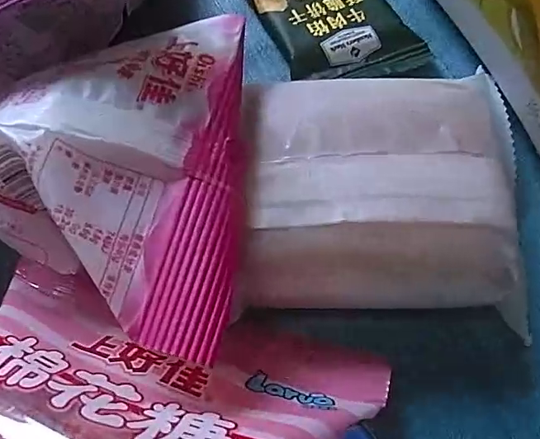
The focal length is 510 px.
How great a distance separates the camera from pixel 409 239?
4.95 inches

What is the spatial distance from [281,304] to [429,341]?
4.7cm

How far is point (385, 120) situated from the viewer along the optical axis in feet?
0.45

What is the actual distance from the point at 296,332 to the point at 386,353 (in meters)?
0.03

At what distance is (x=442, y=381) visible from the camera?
0.14 m

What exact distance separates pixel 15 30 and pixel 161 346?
3.97 inches

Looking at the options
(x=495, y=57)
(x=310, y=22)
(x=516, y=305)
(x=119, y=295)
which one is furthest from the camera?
(x=310, y=22)

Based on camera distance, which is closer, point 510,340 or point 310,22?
point 510,340

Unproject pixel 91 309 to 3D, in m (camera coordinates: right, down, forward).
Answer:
(-0.047, 0.024, 0.126)

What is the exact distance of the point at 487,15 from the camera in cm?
14.5

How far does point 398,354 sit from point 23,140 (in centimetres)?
11.8

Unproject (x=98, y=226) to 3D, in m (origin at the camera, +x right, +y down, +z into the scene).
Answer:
(-0.040, 0.001, 0.114)

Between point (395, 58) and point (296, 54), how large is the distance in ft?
0.12

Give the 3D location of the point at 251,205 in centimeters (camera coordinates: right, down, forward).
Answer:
(-0.5, -0.4, 13.2)

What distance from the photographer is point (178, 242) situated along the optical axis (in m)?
0.12

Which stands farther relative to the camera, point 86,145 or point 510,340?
point 510,340

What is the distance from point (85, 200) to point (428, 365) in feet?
0.35

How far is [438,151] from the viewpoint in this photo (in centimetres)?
13.1

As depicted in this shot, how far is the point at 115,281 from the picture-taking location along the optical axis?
112 millimetres

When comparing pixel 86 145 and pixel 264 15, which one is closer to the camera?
pixel 86 145

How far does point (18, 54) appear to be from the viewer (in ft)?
0.45

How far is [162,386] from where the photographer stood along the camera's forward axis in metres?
0.11

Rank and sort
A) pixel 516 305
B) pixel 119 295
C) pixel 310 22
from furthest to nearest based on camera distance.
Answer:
pixel 310 22, pixel 516 305, pixel 119 295
